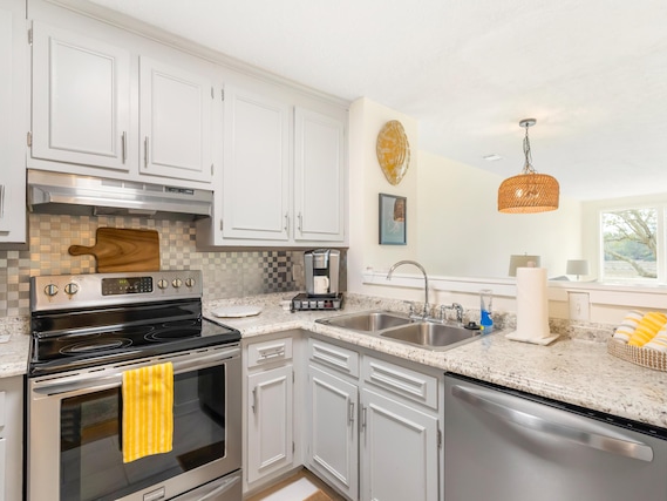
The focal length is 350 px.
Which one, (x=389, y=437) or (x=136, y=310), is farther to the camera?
(x=136, y=310)

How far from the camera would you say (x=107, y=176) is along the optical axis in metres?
1.62

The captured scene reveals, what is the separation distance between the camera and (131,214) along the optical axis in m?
1.86

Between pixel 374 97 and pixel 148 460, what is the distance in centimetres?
239

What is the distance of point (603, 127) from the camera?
2.93 m

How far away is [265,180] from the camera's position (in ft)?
6.96

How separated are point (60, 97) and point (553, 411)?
7.06ft

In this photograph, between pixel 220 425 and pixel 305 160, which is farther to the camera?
pixel 305 160

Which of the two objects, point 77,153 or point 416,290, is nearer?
point 77,153

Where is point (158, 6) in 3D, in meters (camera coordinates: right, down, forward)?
(-0.77, -1.08, 1.58)

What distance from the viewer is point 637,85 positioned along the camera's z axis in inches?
85.0

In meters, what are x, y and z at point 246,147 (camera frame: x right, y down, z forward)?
(-0.50, -0.60, 2.05)

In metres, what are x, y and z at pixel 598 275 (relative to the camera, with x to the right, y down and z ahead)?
(5.66, 0.52, 7.18)

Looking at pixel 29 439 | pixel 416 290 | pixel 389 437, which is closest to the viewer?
pixel 29 439

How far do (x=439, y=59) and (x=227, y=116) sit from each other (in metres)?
1.23

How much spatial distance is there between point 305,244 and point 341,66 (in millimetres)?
1097

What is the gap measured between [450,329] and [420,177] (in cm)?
228

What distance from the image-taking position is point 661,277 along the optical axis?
20.4ft

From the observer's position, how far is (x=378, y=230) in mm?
2524

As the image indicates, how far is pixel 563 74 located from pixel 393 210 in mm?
1338

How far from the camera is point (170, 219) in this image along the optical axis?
2062 mm

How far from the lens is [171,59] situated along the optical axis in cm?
181

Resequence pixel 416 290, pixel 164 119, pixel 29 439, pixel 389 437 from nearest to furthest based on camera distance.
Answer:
pixel 29 439 → pixel 389 437 → pixel 164 119 → pixel 416 290
